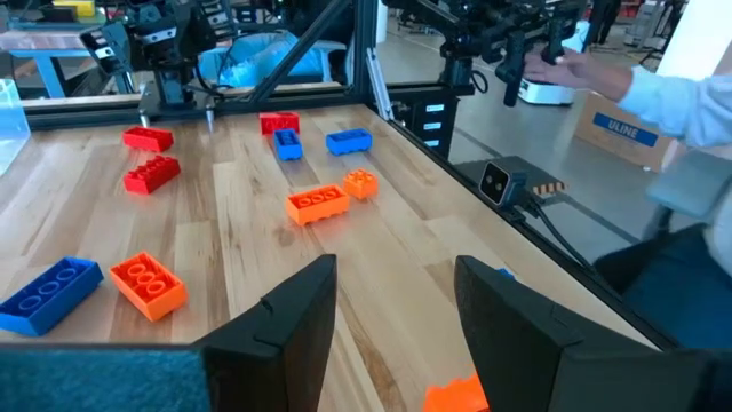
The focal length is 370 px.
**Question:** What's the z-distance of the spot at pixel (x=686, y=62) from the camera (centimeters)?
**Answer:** The camera is 232.8 centimeters from the spot at pixel (x=686, y=62).

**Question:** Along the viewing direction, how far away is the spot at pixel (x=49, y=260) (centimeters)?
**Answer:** Roughly 35.0 centimeters from the viewpoint.

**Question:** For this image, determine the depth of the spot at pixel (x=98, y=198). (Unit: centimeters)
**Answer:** The spot at pixel (x=98, y=198) sits about 44.3 centimeters away.

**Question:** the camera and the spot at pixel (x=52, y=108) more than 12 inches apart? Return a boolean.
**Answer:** true

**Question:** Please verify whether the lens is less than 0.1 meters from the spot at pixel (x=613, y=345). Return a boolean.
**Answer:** true

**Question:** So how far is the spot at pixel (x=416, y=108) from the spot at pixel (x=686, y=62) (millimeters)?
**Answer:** I get 2510 millimeters.

